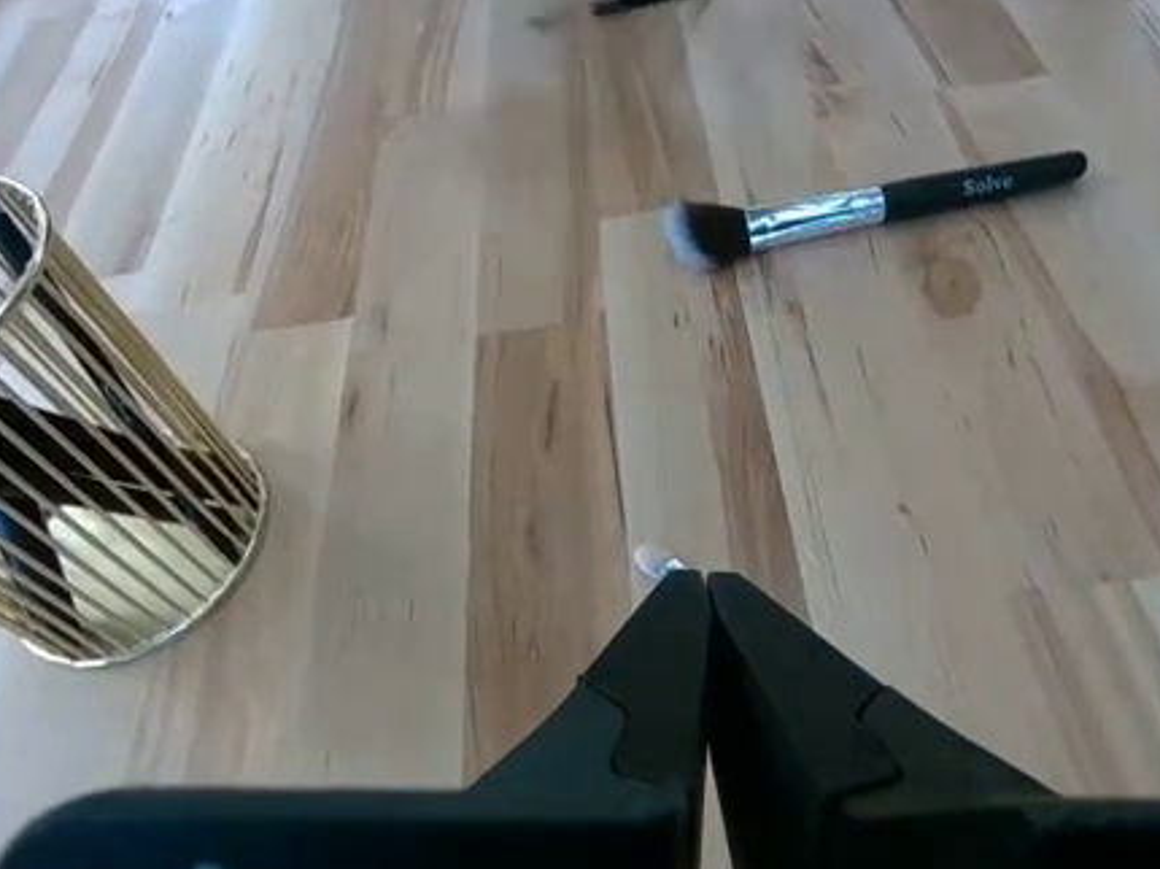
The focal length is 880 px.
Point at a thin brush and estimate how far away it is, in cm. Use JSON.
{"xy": [718, 233], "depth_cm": 28.5}
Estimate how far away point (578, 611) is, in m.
0.224
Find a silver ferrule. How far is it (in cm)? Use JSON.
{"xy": [832, 214], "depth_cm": 28.7}
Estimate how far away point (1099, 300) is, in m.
0.260
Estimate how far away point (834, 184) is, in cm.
30.7
